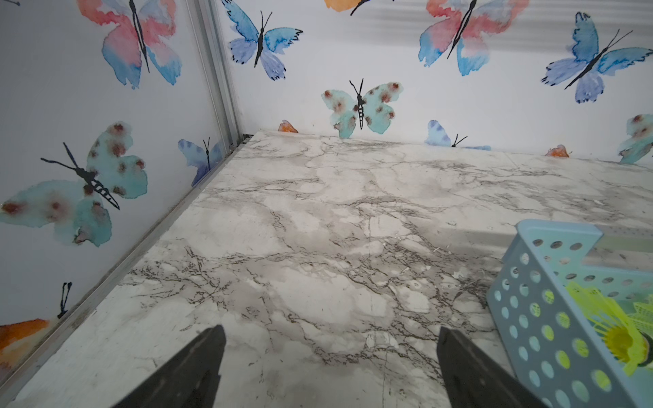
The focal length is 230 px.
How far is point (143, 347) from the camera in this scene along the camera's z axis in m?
0.184

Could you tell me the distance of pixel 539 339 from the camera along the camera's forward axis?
15.8 centimetres

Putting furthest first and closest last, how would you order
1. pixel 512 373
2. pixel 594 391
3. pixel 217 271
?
pixel 217 271, pixel 512 373, pixel 594 391

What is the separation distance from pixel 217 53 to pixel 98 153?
0.256 metres

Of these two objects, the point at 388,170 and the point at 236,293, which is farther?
the point at 388,170

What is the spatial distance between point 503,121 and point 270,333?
509 mm

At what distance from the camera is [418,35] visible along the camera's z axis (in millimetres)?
379

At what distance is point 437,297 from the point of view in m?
0.224

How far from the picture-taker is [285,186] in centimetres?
34.9

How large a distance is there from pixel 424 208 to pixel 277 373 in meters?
0.255

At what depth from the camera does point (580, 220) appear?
314 mm

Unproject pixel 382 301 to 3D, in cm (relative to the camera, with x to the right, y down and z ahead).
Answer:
(5.1, 8.4, 21.9)

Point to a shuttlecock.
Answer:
[607,324]

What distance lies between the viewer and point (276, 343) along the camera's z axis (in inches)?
7.45

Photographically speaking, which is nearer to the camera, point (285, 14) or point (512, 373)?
point (512, 373)

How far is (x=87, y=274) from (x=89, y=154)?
128 mm

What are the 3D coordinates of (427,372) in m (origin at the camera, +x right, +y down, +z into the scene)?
(0.076, 0.119, 0.178)

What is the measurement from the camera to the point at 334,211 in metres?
0.309
